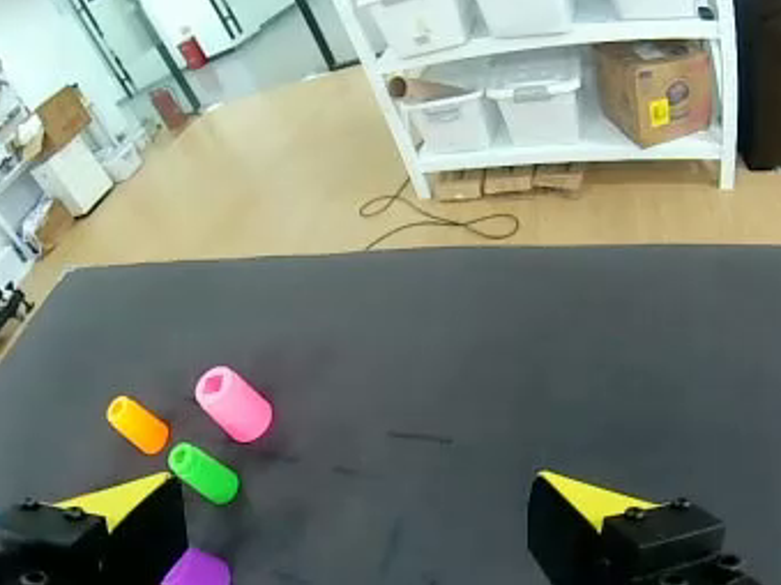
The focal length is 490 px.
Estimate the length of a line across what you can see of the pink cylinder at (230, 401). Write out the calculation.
True span ~ 6.8 cm
Endpoints: (201, 375), (266, 434)
Span in the image = sqrt((266 - 201)**2 + (434 - 375)**2) = 88 px
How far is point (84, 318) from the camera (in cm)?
63.6
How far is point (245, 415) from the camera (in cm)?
35.3
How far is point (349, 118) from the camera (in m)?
2.545
